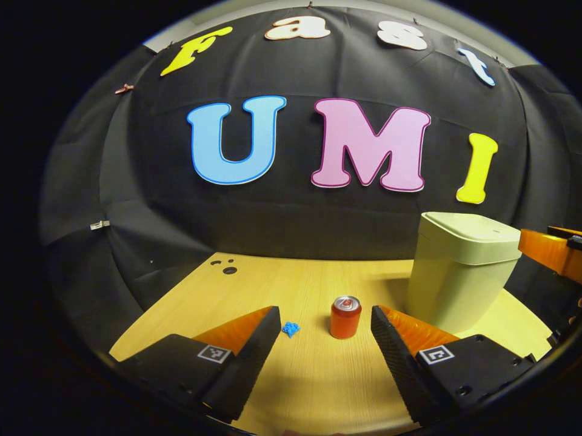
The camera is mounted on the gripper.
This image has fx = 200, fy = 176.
viewer distance to the spot at pixel (288, 79): 17.9in
less depth (the spot at pixel (451, 165) vs the red pop can at (345, 317)): the red pop can at (345, 317)
the spot at pixel (341, 276) z distance from camera: 23.0in
the spot at pixel (262, 122) depth estimate: 20.3in
distant one of the spot at pixel (472, 191), the spot at pixel (394, 351): the spot at pixel (472, 191)
estimated depth of the spot at pixel (310, 127): 20.2in
the spot at pixel (341, 276) distance from the red pop can at (345, 317): 11.2in
